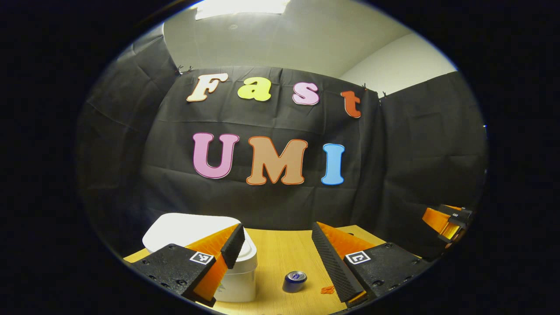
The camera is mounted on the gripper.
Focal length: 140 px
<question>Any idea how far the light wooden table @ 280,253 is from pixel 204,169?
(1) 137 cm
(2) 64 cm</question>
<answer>2</answer>
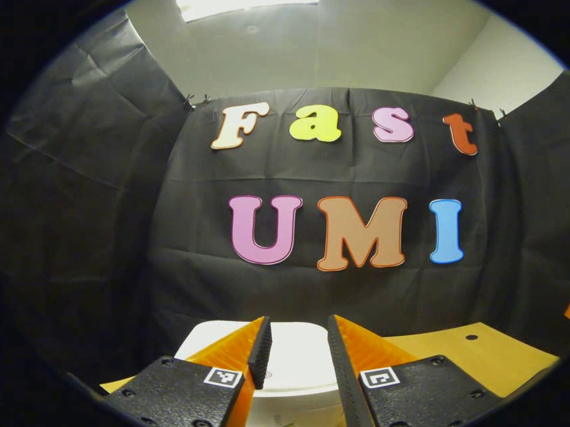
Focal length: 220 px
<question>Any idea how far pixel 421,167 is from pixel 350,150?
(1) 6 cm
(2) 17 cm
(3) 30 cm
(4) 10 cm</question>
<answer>3</answer>
